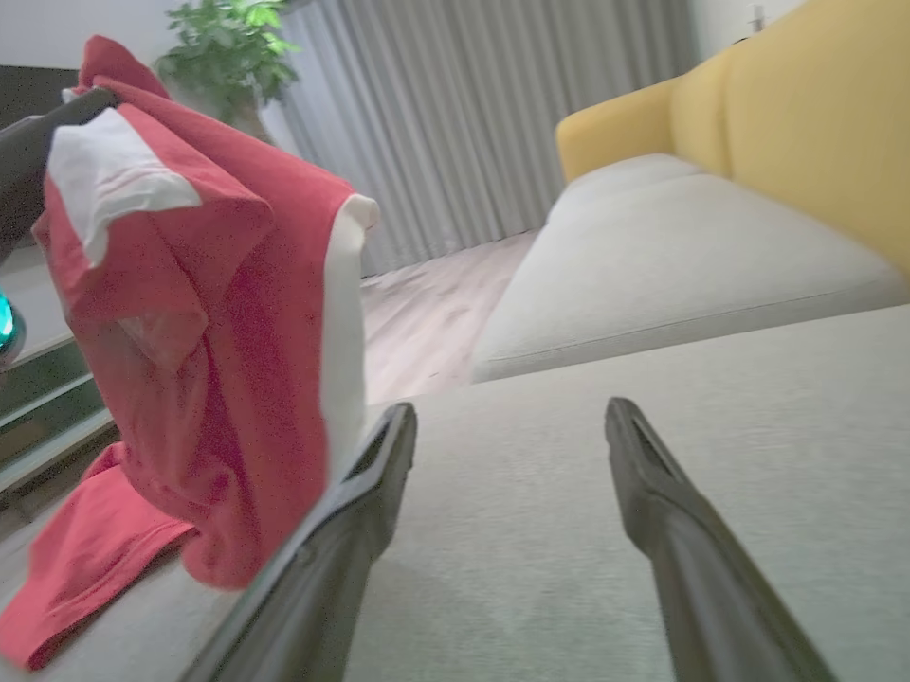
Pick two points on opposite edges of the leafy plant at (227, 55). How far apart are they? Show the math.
Real size ≈ 72.4 cm
Edge pixels: (177, 40), (297, 76)
Size in pixels = √((297 − 177)² + (76 − 40)²) = 125 px
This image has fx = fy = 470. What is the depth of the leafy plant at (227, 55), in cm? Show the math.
Distance = focal length × real size / size in pixels = 470 × 72.4 / 125 = 272.2 cm
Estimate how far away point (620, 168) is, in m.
2.172
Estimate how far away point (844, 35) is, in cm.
62.3
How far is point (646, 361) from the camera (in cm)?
40.3
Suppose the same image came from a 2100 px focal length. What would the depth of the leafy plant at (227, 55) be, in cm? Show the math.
Distance = focal length × real size / size in pixels = 2100 × 72.4 / 125 = 1216.3 cm
